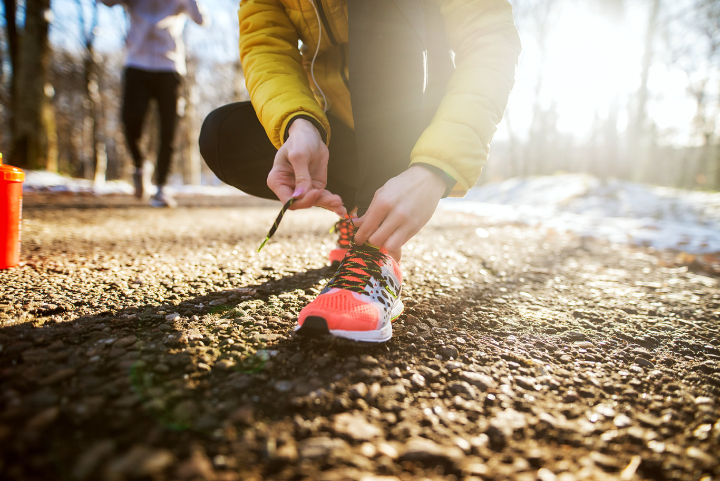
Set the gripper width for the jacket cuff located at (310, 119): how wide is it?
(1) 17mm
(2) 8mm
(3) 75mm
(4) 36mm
3
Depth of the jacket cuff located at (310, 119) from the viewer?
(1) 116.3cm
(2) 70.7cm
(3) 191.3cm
2
